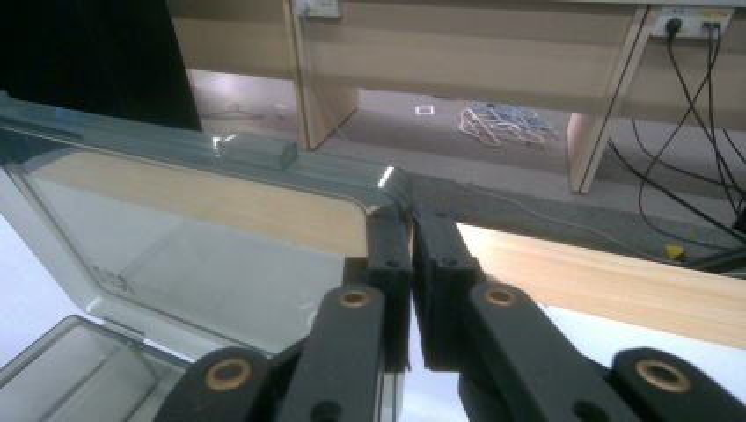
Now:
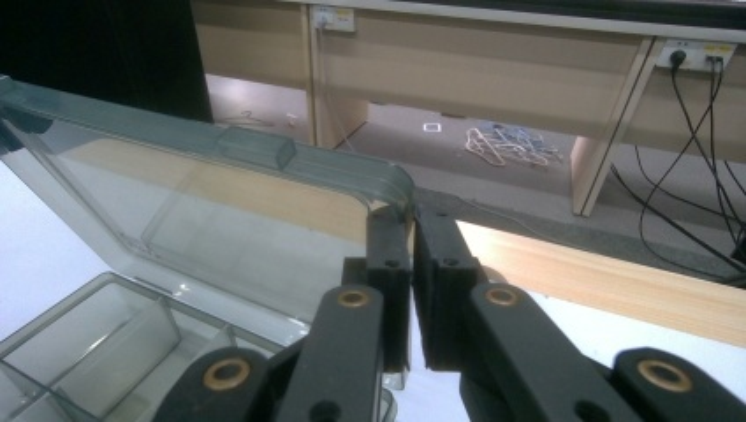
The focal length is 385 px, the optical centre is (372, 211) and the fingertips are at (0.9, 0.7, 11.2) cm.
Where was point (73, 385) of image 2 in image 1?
out of view
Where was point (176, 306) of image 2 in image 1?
[147, 350]
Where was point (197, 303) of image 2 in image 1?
[172, 345]
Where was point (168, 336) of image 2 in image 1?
[143, 379]
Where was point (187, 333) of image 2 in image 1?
[163, 374]
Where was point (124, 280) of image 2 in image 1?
[90, 323]
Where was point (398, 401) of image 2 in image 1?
out of view
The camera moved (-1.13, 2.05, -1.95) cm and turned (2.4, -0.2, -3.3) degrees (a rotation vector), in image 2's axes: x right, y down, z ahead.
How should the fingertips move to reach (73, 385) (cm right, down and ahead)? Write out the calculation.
Match in image 1: out of view, so can't triangulate
Estimated depth ≈ 18.6 cm
Right of the camera ≈ -14.7 cm
Down from the camera ≈ 8.6 cm
Offset = (right, down, depth) - fingertips = (-14.7, 8.6, 18.6) - (0.9, 0.7, 11.2) = (-15.6, 7.9, 7.4) cm
Between the fingers? no
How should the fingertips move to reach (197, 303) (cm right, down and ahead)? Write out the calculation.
Match in image 1: (172, 345)
Lens distortion: small
Corrected for the turn = (172, 345) rotated by (-2.4, 0.2, 3.3) degrees = (163, 351)
Parallax in y = 351 - 303 = 48 px
Pixels from centre = 351 - 211 = 140 px
Depth = (focal length * move down - pixels from centre * move ahead) / parallax = (385 * 2.05 - 140 * (-1.95)) / 48 = (789.25 - (-273)) / 48 = 1062.25 / 48 = 22.1 cm
Right of the camera = (x - centre x) * depth / focal length = (197 - 372) * 22.1 / 385 = -10.0 cm
Down from the camera = (y - centre y) * depth / focal length = (303 - 211) * 22.1 / 385 = 5.3 cm
Offset = (right, down, depth) - fingertips = (-10.0, 5.3, 22.1) - (0.9, 0.7, 11.2) = (-10.9, 4.6, 10.9) cm
Between the fingers? no
